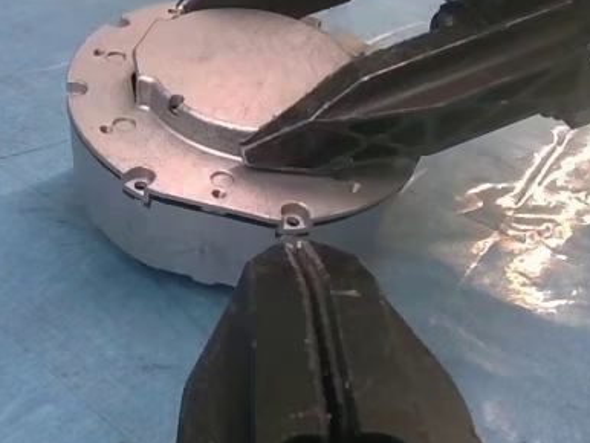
nearest to cam (the spot at 583,208|the motor housing at 156,231) ... The motor housing at 156,231
nearest to cam (the spot at 113,185|the spot at 413,217) ... The spot at 113,185
nearest to cam (the spot at 505,26|the spot at 257,388) ... The spot at 257,388
the spot at 416,141 camera distance ... 13.3 cm
viewer distance to the spot at 547,54 ... 12.6 cm
the motor housing at 156,231 to the spot at 413,217 straight line ... 8.9 cm
the spot at 416,141–the spot at 113,185 distance ... 6.7 cm
the spot at 505,26 ↔ the spot at 583,208 distance ... 11.0 cm
